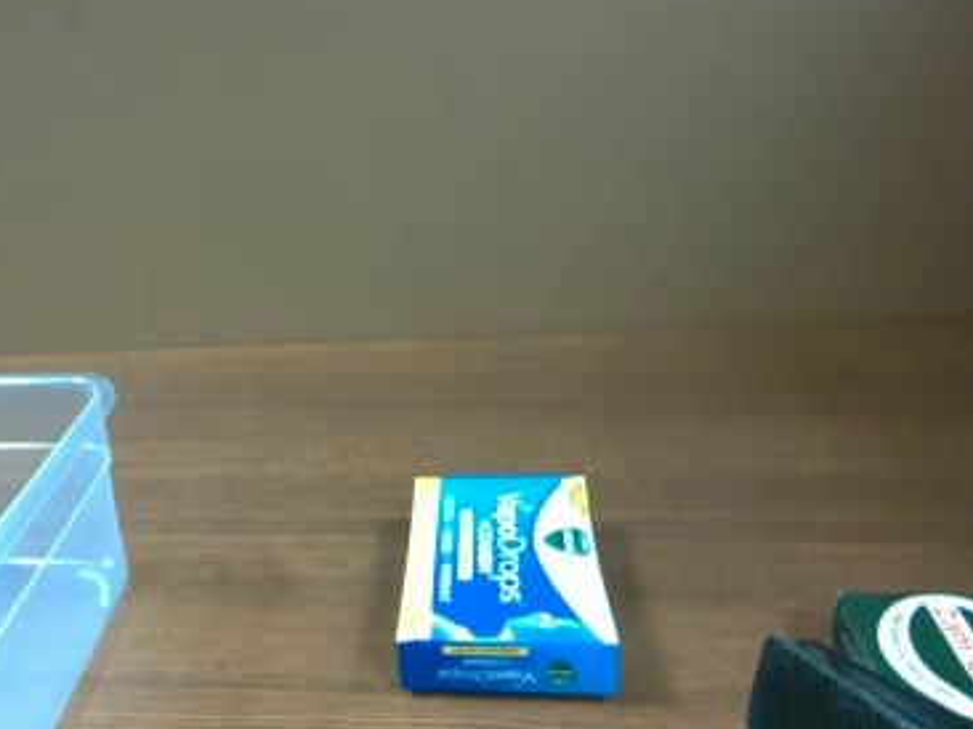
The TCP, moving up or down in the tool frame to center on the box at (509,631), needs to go 15.3 centimetres down.
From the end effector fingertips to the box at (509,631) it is 23.9 centimetres.
